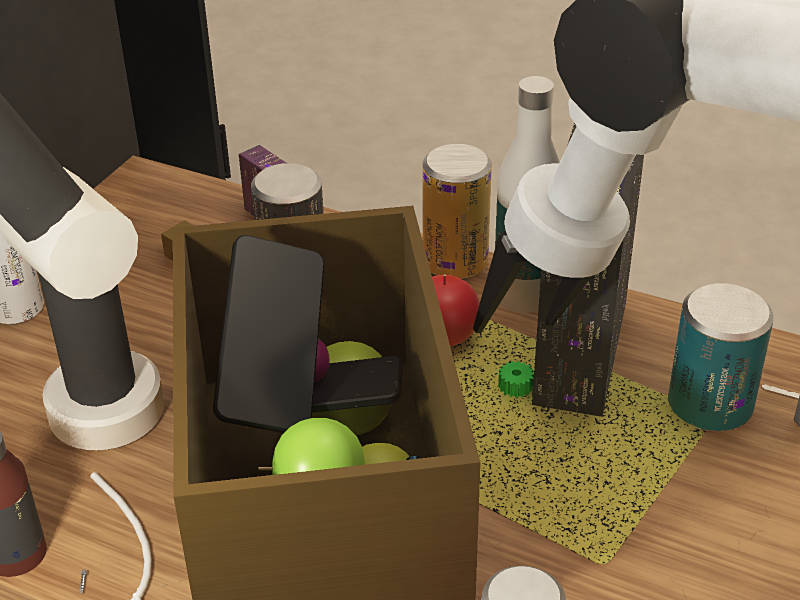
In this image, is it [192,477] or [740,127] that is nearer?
[192,477]

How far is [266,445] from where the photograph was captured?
1.09 metres

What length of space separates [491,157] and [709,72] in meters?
2.35

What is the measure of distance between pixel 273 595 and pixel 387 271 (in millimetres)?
318

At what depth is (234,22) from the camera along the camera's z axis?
12.019 feet

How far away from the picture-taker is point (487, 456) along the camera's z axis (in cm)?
108.0

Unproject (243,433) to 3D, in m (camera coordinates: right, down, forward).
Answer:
(-0.135, 0.115, 1.102)

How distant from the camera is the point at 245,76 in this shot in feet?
11.21

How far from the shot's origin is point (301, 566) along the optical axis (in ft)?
2.89

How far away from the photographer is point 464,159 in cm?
121.8

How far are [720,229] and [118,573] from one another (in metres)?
2.11

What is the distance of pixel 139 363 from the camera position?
1.13 m

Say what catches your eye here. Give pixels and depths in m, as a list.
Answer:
- phone (269, 335): 0.978 m

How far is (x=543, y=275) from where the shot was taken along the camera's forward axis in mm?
1036

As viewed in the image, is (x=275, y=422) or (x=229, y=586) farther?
(x=275, y=422)

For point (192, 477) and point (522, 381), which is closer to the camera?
point (192, 477)

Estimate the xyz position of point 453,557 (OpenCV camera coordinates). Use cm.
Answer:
(3.7, 18.0, 89.7)

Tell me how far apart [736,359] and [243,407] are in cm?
40.2
